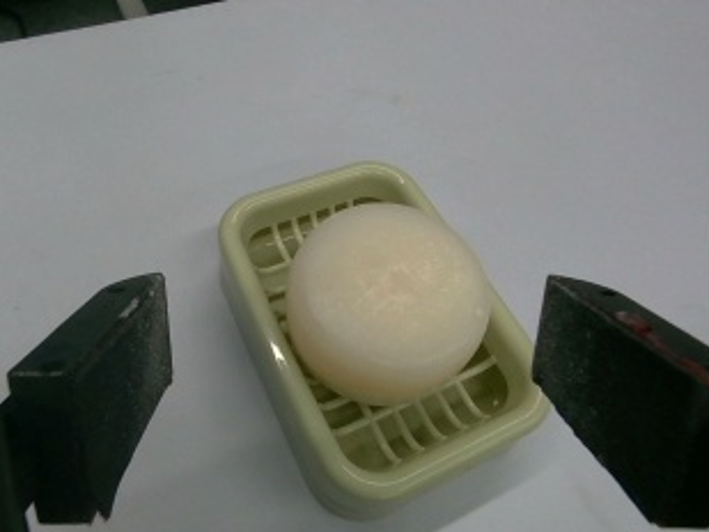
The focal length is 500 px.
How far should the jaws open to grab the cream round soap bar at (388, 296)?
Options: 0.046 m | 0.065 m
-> 0.065 m
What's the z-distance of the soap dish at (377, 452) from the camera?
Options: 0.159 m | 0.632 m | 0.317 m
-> 0.159 m
